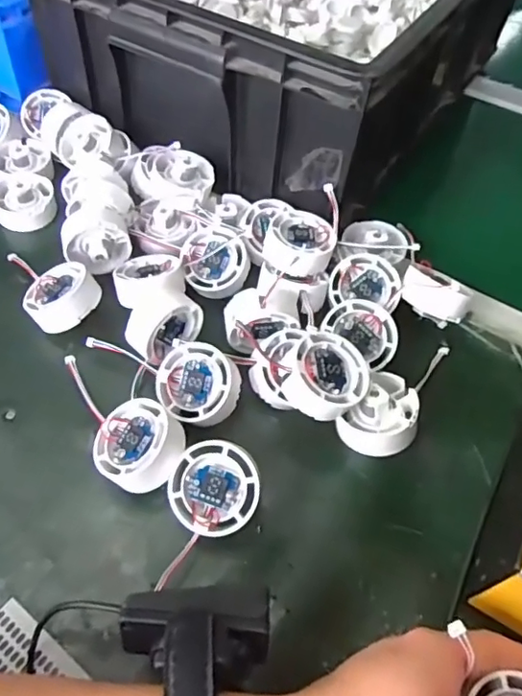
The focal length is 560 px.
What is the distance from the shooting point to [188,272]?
1.479 ft

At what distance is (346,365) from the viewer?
37.9cm

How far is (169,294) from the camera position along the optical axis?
40.0cm

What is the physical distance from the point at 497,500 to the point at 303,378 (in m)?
0.145

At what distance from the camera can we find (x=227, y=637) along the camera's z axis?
0.263 meters

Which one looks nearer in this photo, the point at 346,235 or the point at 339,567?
the point at 339,567

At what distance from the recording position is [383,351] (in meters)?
0.414

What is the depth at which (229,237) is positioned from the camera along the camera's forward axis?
44.6 cm

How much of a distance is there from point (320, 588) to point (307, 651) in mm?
33

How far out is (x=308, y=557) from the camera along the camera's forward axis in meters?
0.352

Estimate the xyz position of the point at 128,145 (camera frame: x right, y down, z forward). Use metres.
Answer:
(-0.124, -0.190, 0.504)

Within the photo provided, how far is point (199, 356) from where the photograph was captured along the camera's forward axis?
1.277 feet

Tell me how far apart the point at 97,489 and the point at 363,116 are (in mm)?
311

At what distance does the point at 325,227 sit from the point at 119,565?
11.33 inches

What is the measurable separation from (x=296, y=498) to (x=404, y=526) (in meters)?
0.069

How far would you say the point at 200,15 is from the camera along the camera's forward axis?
398 millimetres

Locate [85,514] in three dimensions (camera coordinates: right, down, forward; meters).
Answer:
(-0.112, 0.105, 0.357)

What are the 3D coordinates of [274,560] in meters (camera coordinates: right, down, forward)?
(0.007, 0.127, 0.347)

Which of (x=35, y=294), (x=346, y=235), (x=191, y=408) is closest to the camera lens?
(x=191, y=408)

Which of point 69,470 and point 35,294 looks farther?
point 35,294

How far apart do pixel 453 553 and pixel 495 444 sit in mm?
85

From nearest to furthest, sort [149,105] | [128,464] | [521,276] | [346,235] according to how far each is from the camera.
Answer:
[128,464] < [346,235] < [149,105] < [521,276]
